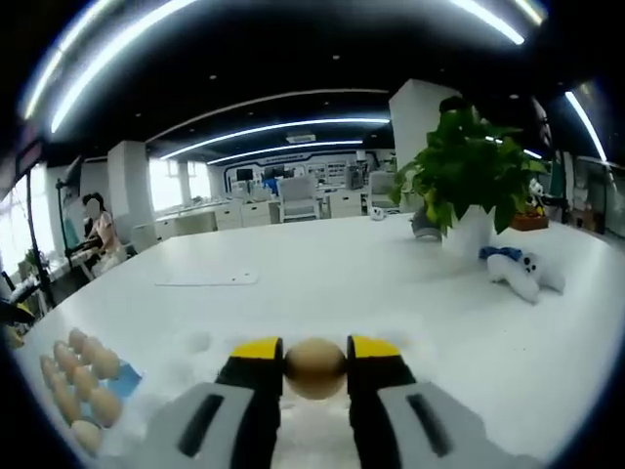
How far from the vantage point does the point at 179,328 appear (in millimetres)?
247

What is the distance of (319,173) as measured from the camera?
17.848ft

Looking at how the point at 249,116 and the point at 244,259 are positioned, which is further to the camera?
the point at 249,116

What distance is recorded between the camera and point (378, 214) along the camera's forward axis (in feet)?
2.801

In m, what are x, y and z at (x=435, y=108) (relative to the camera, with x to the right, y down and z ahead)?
(1.817, -2.014, 2.232)

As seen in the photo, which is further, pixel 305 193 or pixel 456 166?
pixel 305 193

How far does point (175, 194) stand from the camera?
4.797 m

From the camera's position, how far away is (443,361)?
15.8cm

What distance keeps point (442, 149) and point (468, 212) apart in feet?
0.444

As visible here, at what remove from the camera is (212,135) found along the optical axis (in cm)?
413.9

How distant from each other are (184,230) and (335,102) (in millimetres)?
3780

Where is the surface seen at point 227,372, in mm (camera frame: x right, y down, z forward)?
(-36, 54, 66)

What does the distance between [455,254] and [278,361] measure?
0.478 metres

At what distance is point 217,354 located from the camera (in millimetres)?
172

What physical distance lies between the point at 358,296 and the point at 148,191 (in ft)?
16.481

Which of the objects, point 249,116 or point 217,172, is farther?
point 217,172

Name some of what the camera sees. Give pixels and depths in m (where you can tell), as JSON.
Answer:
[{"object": "white table", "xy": [391, 283], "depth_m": 0.340}, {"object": "blue tray", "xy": [125, 381]}, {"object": "brown egg", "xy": [314, 367], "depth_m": 0.087}]

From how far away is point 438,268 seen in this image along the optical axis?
0.366 m
